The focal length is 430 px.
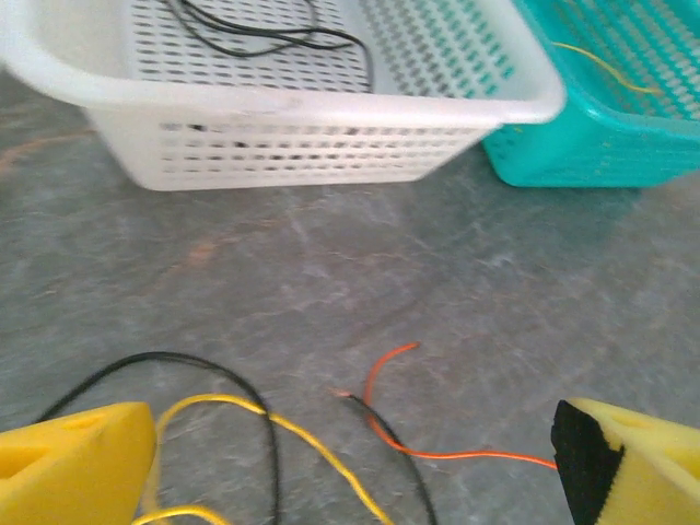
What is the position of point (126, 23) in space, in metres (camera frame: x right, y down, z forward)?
(-0.149, -0.164, 0.292)

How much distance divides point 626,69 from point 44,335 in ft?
1.802

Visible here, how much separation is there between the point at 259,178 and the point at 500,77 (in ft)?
0.525

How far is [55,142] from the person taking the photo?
24.2 cm

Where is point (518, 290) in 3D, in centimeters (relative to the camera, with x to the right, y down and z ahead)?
(12.2, 1.9, 30.0)

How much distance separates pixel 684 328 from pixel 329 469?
30.7 centimetres

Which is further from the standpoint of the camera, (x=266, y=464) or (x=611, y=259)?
(x=611, y=259)

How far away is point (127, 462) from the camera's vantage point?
8.6cm

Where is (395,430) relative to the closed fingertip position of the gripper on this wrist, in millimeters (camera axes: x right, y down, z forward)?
(25, 53, 132)

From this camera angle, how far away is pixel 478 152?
14.11 inches

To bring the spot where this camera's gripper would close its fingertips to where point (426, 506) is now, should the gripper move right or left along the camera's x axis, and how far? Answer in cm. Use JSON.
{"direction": "right", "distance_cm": 3.9}

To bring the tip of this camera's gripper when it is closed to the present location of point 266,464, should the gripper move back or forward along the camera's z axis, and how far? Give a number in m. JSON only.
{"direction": "forward", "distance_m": 0.105}

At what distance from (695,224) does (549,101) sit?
0.301 meters

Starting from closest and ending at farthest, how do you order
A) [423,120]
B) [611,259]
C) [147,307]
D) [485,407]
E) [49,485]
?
[49,485]
[423,120]
[147,307]
[485,407]
[611,259]

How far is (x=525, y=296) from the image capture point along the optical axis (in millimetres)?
299

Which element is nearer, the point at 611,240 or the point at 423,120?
the point at 423,120

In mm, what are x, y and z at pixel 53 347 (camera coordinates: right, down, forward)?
(-132, 38, 193)

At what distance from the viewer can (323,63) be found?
1.118ft

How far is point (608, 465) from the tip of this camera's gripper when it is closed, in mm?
49

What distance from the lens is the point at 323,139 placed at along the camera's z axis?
8.38 inches

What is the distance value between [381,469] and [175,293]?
0.138 meters

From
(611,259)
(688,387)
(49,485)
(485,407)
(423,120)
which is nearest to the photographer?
(49,485)

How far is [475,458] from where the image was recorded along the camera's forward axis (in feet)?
0.759

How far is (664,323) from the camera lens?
331 millimetres

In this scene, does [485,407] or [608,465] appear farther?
[485,407]

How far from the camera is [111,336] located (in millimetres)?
203

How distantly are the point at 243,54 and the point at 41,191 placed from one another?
0.167m
